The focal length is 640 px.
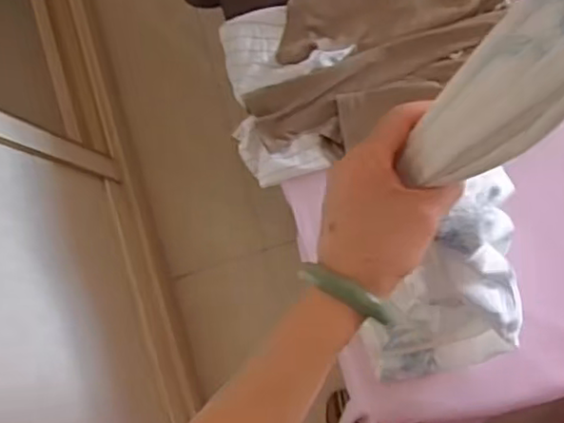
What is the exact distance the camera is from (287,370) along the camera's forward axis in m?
0.340

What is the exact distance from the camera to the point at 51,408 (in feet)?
2.952

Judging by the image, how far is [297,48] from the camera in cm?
90.4

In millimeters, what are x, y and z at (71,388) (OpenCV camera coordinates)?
(-290, 257, 951)

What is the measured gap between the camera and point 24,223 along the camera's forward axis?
99.5 cm

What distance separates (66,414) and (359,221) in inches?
27.96

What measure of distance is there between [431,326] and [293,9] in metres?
0.475

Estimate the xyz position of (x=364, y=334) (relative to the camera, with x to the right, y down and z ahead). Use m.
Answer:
(0.116, 0.167, 0.839)

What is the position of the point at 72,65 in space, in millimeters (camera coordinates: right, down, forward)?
(-409, -291, 1414)

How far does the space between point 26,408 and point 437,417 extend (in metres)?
0.531

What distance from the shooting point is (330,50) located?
0.877 metres

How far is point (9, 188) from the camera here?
98.7 cm

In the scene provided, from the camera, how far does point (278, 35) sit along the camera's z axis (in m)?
0.933

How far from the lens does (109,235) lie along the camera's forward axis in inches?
48.78

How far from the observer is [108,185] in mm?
1300

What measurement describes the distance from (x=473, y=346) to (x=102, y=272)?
0.699 m
